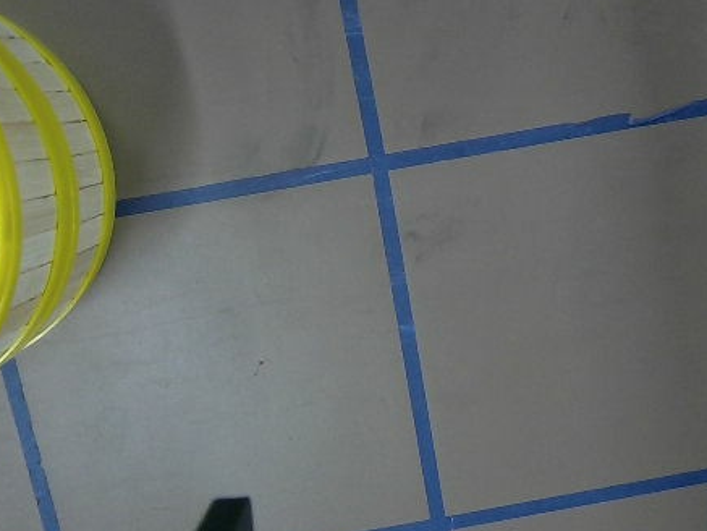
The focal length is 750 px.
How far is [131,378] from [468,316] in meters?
0.210

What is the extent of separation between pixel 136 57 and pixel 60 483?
268mm

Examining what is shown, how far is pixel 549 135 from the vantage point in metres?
0.434

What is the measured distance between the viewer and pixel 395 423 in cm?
47.8

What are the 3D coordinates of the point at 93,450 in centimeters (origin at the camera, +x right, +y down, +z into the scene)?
(-16.1, 11.5, 48.9)

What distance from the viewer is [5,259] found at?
33.8 cm

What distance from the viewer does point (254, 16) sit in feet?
1.402

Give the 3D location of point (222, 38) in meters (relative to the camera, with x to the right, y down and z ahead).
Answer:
(-0.075, -0.130, 0.431)

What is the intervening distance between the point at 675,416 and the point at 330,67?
0.308m

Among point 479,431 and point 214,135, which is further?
point 479,431

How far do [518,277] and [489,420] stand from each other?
9.4 cm

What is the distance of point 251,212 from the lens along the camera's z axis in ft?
1.483

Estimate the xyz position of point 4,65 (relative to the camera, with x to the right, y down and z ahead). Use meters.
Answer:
(-0.166, -0.096, 0.369)

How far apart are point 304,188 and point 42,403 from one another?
0.210 metres

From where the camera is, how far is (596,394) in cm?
46.8

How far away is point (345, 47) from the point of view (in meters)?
0.429

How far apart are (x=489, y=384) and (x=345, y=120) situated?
18.6cm

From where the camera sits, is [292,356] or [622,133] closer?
[622,133]

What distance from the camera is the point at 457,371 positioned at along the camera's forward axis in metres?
0.468

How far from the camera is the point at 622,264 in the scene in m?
0.449

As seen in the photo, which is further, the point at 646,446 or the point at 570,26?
the point at 646,446
